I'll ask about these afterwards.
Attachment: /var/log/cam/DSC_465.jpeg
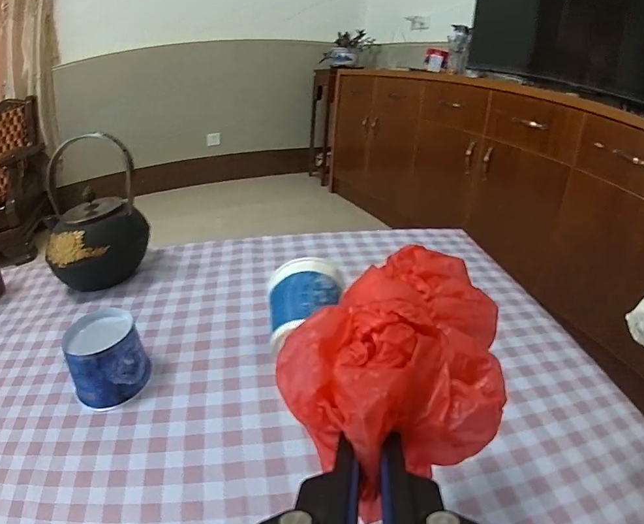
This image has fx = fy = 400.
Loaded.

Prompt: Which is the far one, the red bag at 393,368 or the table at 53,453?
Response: The table

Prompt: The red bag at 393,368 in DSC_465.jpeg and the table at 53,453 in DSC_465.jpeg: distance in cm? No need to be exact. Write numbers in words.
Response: Twenty-eight centimetres

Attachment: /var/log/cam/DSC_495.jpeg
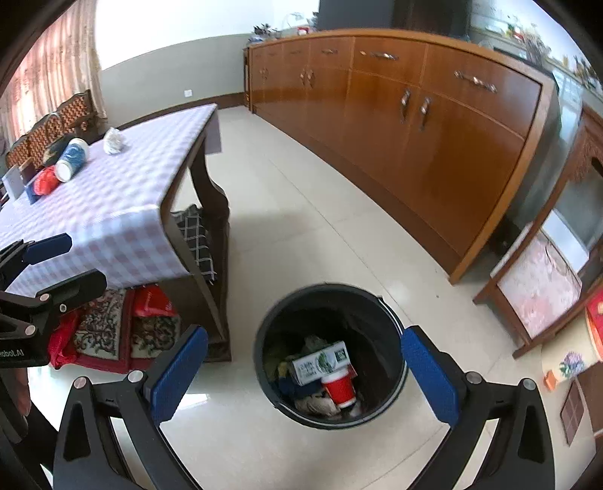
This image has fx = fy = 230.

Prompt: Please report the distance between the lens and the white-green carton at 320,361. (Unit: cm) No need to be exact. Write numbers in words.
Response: Forty-three centimetres

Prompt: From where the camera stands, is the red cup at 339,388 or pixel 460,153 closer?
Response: The red cup at 339,388

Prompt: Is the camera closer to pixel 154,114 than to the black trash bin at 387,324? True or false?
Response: False

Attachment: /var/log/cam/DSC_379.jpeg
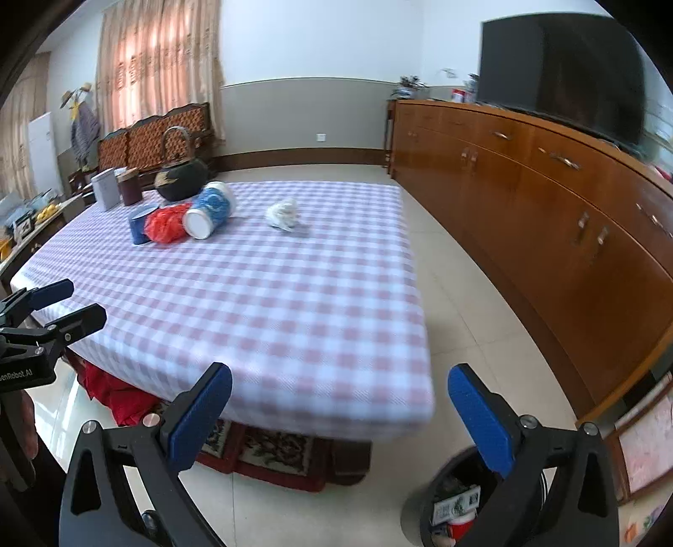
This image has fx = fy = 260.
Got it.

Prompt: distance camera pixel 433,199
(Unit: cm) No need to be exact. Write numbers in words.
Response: One hundred forty-nine centimetres

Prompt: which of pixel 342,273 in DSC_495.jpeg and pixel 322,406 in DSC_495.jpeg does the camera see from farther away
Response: Pixel 342,273 in DSC_495.jpeg

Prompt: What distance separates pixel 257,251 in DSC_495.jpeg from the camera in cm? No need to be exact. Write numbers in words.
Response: Seventy-five centimetres

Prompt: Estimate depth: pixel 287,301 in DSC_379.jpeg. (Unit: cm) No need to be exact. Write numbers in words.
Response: Twenty-six centimetres

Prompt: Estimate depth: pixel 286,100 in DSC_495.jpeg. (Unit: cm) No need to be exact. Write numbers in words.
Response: One hundred twenty-nine centimetres

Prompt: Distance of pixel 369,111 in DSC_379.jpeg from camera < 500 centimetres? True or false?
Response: True

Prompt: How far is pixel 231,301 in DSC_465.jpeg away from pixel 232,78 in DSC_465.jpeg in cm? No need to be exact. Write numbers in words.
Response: Two hundred thirty-three centimetres

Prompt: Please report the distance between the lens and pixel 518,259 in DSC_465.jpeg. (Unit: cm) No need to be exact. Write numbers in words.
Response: One hundred twenty centimetres

